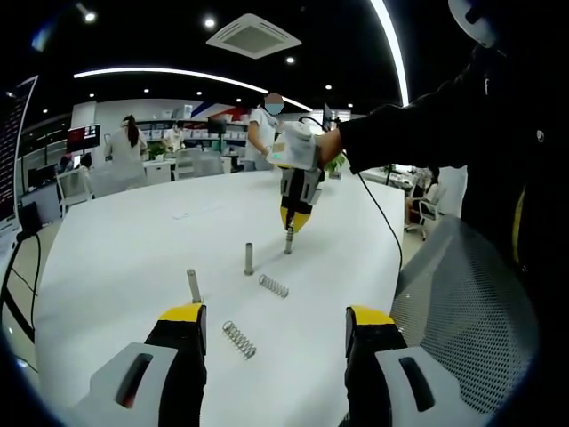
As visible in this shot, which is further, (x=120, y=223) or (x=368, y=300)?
(x=120, y=223)

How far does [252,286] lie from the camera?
291 mm

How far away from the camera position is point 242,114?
5.956 m

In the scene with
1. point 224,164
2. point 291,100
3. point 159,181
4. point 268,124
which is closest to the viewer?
point 268,124

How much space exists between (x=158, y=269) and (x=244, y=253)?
17.9 centimetres

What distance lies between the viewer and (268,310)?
24.5 centimetres

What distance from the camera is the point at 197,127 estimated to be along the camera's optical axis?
476.2 cm

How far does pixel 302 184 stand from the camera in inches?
13.90

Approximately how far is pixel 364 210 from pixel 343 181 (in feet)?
2.911

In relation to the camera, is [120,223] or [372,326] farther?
[120,223]

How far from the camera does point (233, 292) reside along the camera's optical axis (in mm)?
272

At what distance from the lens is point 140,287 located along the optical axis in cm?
23.5

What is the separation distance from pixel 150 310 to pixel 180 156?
300.6cm

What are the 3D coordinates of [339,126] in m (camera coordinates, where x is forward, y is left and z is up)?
(0.305, -0.110, 0.173)

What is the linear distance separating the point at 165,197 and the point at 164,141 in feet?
13.178

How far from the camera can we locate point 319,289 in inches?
11.57

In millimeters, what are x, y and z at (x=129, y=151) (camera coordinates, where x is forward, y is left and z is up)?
(1609, 1805, 827)

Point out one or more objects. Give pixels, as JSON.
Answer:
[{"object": "table", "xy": [115, 248]}]
